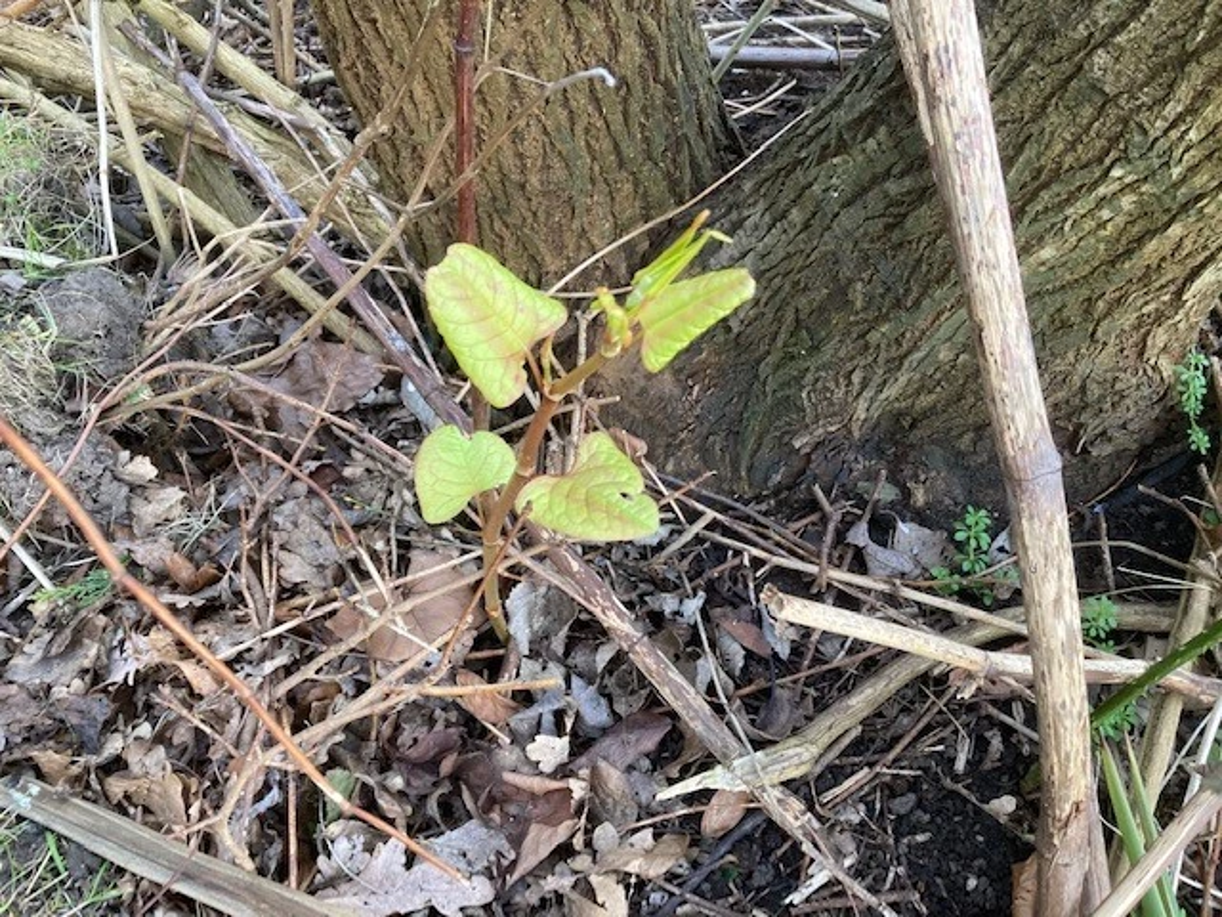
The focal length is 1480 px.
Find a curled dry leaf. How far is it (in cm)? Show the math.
Pixel: (421, 614)
Endpoints: (340, 639), (468, 574)
Size in the image = √((468 − 340)² + (639 − 574)²) = 144 px
Physical size ≈ 7.4 cm
Distance = focal length × physical size ÷ size in the image = 1480 × 7.4 ÷ 144 = 76.1 cm
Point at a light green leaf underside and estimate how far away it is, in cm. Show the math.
Pixel: (489, 319)
Endpoints: (451, 245), (524, 390)
Size in the image = √((524 − 451)² + (390 − 245)²) = 162 px
Physical size ≈ 6.1 cm
Distance = focal length × physical size ÷ size in the image = 1480 × 6.1 ÷ 162 = 55.7 cm
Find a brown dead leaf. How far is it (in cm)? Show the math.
Pixel: (312, 384)
Endpoints: (237, 409), (375, 360)
Size in the image = √((375 − 237)² + (409 − 360)²) = 146 px
Physical size ≈ 8.2 cm
Distance = focal length × physical size ÷ size in the image = 1480 × 8.2 ÷ 146 = 83.1 cm
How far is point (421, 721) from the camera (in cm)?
74.3
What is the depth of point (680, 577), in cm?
79.7
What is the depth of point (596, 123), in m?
0.728
